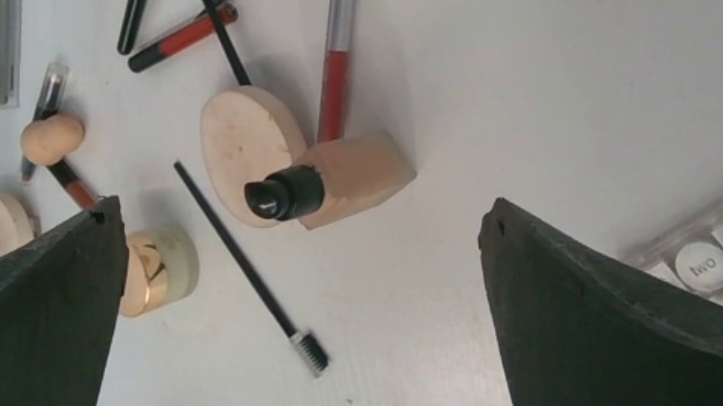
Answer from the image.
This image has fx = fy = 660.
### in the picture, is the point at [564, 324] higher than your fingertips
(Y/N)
N

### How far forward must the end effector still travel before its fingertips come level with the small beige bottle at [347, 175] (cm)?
approximately 10.0 cm

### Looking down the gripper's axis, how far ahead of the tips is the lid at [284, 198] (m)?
approximately 0.078 m

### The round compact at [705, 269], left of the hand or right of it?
right

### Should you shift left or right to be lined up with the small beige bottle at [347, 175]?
right

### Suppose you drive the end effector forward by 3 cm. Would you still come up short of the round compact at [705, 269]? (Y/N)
Y

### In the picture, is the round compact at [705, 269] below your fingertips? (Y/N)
Y

